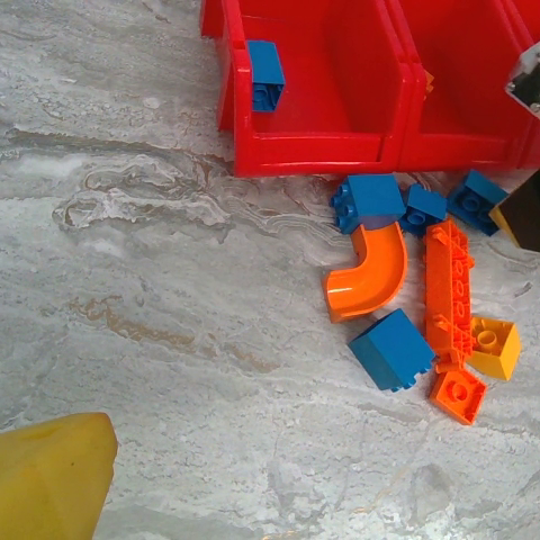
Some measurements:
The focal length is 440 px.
Input: Would a person facing the camera need to reach to their right to get the blue cube at (393, 351)?
Output: no
Input: Does the blue cube at (393, 351) appear somewhere other than left of the photo's centre?
Output: yes
